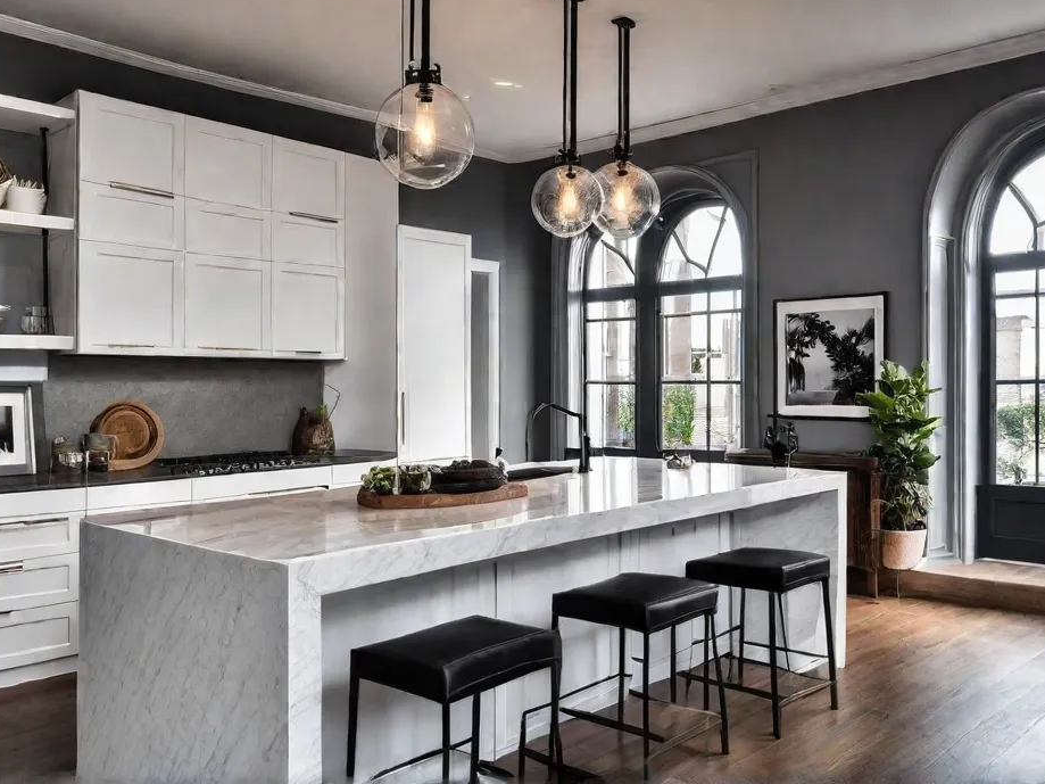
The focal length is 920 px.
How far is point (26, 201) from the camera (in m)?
4.348
